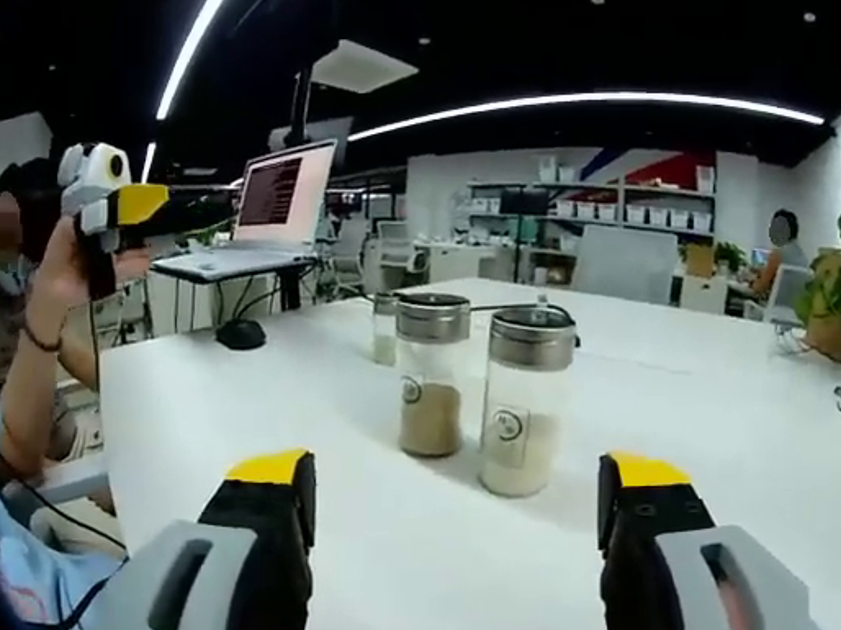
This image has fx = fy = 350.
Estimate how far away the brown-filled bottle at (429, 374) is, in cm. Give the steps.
Actual span ~ 4.3 cm
Edge pixels: (400, 374), (458, 374)
Span in the image = 458 - 400 = 58 px
Distance from the camera = focal length * actual span / span in the image = 350 * 4.3 / 58 = 25.9 cm
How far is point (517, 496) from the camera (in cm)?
20.9
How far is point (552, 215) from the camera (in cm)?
518.4
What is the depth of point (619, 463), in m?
0.090
